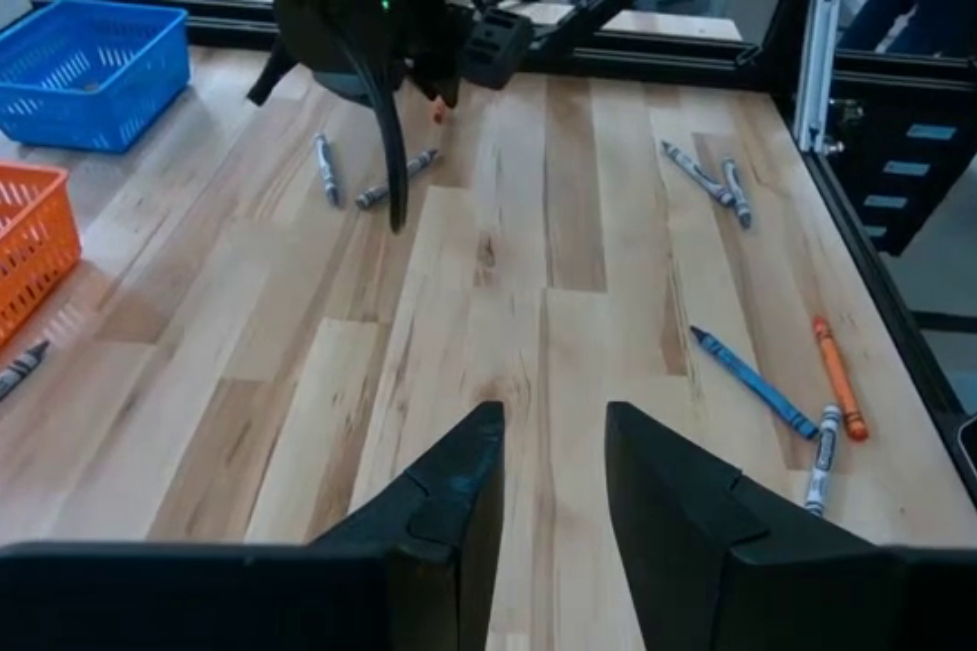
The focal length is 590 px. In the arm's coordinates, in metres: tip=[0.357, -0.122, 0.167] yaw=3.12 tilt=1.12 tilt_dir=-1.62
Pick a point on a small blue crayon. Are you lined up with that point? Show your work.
Small blue crayon: pixel (789, 415)
Spot straight below the gripper: below the picture
Error right in the picture ~ 0.155 m
Error up in the picture ~ 0.129 m
Picture right, in the arm's axes = (cos(yaw), sin(yaw)) = (cos(3.12), sin(3.12)) = (-1.000, 0.022)
Picture up, in the arm's axes = (-sin(yaw), cos(yaw)) = (-0.022, -1.000)
Move = error right * picture right + error up * picture up = 0.155 * (-1.000, 0.022) + 0.129 * (-0.022, -1.000) = (-0.158, -0.126) m
Goal = tip + move = (0.357, -0.122) + (-0.158, -0.126) = (0.199, -0.248) m
Distance to move = sqrt((-0.158)**2 + (-0.126)**2) = 0.202 m
Lined up (within 0.02 m)? 0.202 >= 0.02, so no
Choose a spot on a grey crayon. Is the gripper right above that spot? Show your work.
Grey crayon: pixel (26, 362)
Spot straight below the gripper: below the picture
Error right in the picture ~ -0.264 m
Error up in the picture ~ 0.143 m
Picture right, in the arm's axes = (cos(yaw), sin(yaw)) = (cos(3.12), sin(3.12)) = (-1.000, 0.022)
Picture up, in the arm's axes = (-sin(yaw), cos(yaw)) = (-0.022, -1.000)
Move = error right * picture right + error up * picture up = -0.264 * (-1.000, 0.022) + 0.143 * (-0.022, -1.000) = (0.261, -0.149) m
Goal = tip + move = (0.357, -0.122) + (0.261, -0.149) = (0.618, -0.271) m
Distance to move = sqrt(0.261**2 + (-0.149)**2) = 0.301 m
Lined up (within 0.02 m)? 0.301 >= 0.02, so no
